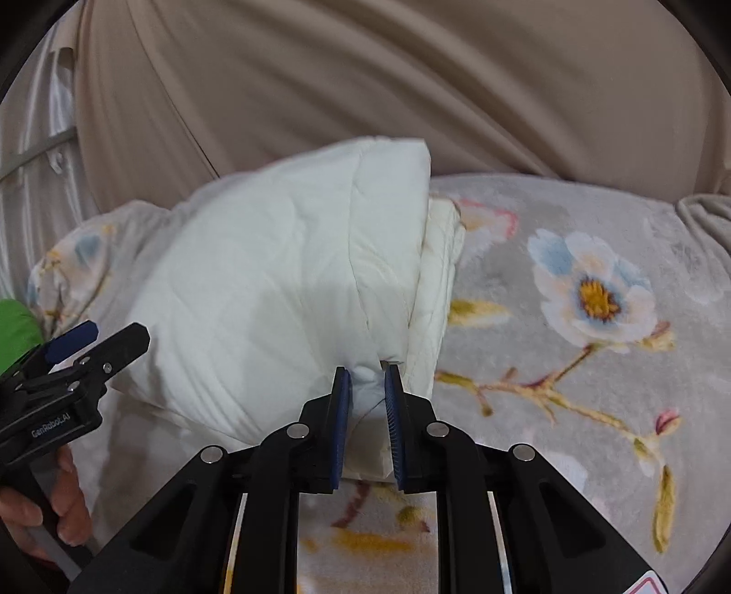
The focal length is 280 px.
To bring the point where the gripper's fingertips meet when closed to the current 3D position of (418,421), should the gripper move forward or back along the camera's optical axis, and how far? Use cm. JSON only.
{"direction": "back", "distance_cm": 4.5}

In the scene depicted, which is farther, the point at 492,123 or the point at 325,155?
the point at 492,123

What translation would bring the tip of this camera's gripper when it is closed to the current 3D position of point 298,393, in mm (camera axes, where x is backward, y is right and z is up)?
(-6, -35, -7)

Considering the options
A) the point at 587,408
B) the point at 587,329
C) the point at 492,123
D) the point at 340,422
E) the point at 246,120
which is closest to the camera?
the point at 340,422

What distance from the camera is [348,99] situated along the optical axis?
1.027 ft

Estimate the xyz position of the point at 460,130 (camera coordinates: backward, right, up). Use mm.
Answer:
(-321, 131, 246)

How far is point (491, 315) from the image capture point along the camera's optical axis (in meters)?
0.213

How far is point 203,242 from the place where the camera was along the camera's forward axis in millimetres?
170

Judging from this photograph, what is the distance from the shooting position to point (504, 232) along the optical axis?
25.9cm

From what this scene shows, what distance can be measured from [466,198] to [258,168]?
13.90 inches

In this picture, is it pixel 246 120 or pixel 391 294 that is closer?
pixel 391 294

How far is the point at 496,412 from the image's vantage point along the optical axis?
16.4 centimetres

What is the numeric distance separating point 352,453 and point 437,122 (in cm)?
39.4

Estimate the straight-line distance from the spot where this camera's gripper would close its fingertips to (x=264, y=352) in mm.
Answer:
58

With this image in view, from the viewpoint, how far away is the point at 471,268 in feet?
0.798

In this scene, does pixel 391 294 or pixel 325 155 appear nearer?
pixel 391 294

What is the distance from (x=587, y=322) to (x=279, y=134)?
47.7 centimetres

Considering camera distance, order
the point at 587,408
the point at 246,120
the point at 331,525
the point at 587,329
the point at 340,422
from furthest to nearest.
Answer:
the point at 246,120
the point at 587,329
the point at 587,408
the point at 331,525
the point at 340,422

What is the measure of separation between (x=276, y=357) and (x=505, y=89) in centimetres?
40.0

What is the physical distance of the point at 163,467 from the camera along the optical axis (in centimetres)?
15.0

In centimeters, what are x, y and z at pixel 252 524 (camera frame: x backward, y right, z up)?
(-4.3, -2.4, -4.6)

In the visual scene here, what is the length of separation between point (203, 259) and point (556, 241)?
0.319 metres

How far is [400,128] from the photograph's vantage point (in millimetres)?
337

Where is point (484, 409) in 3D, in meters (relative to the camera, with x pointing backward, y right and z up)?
(-0.168, 0.079, -0.068)

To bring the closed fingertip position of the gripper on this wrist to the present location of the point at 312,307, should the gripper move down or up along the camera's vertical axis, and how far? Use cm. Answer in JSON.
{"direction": "up", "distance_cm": 3.7}

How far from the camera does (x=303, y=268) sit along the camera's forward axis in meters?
0.152

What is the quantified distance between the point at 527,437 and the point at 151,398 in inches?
10.08
